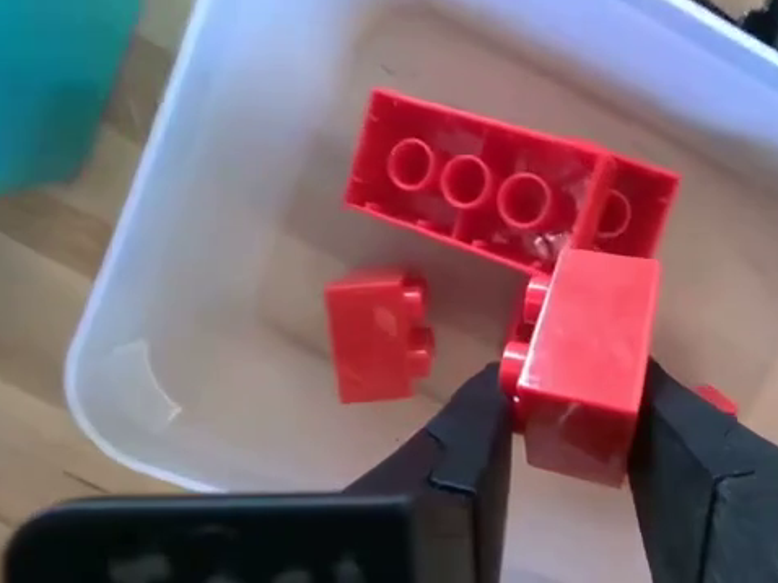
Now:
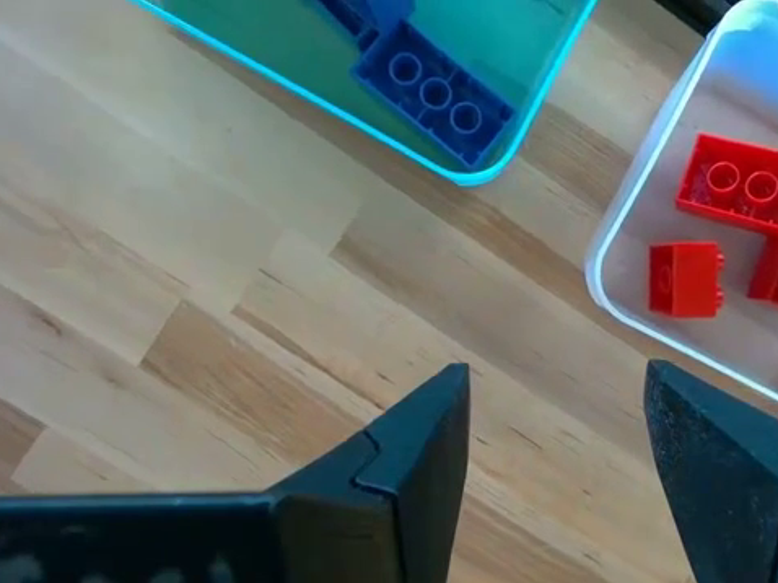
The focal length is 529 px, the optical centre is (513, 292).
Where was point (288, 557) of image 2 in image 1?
on the gripper
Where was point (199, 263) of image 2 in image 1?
out of view
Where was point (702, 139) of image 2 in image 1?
[378, 98]
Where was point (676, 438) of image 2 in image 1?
on the gripper
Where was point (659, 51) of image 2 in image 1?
out of view
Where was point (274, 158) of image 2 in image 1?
out of view
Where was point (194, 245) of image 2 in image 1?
out of view
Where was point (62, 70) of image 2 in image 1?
out of view
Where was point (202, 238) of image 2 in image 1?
out of view
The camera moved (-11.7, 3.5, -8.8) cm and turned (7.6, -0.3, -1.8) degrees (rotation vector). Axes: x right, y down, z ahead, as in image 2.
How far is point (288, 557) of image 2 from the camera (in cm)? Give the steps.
Same point in image 1: it moves with the camera, so can't triangulate
Depth ~ 3.7 cm
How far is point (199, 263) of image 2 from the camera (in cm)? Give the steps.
Same point in image 1: out of view, so can't triangulate
Depth ~ 24.2 cm
